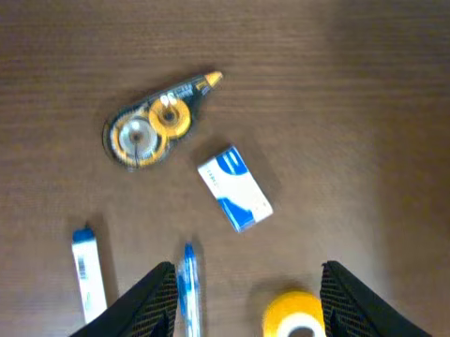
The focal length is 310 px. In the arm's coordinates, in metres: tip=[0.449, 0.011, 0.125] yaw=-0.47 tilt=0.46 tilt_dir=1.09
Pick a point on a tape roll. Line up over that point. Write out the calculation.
Tape roll: at (294, 316)
Where the gripper would land: (250, 218)
Gap right in the picture ≈ 0.031 m
Gap up in the picture ≈ -0.068 m
Picture right, in the arm's axes = (cos(yaw), sin(yaw)) = (cos(-0.47), sin(-0.47)) = (0.892, -0.453)
Picture up, in the arm's axes = (-sin(yaw), cos(yaw)) = (0.453, 0.892)
Move = gap right × picture right + gap up × picture up = 0.031 × (0.892, -0.453) + (-0.068) × (0.453, 0.892) = (-0.003, -0.075) m
Target = tip + move = (0.449, 0.011) + (-0.003, -0.075) = (0.446, -0.064) m
Distance to move = √((-0.003)² + (-0.075)²) = 0.075 m
Already lined up (within 0.02 m)? 0.075 ≥ 0.02, so no
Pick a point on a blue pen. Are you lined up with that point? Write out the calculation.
Blue pen: at (187, 282)
Where the gripper would land: (250, 218)
Gap right in the picture ≈ -0.045 m
Gap up in the picture ≈ -0.048 m
Picture right, in the arm's axes = (cos(yaw), sin(yaw)) = (cos(-0.47), sin(-0.47)) = (0.892, -0.453)
Picture up, in the arm's axes = (-sin(yaw), cos(yaw)) = (0.453, 0.892)
Move = gap right × picture right + gap up × picture up = -0.045 × (0.892, -0.453) + (-0.048) × (0.453, 0.892) = (-0.062, -0.022) m
Target = tip + move = (0.449, 0.011) + (-0.062, -0.022) = (0.387, -0.011) m
Distance to move = √((-0.062)² + (-0.022)²) = 0.066 m
Lined up (within 0.02 m)? 0.066 ≥ 0.02, so no
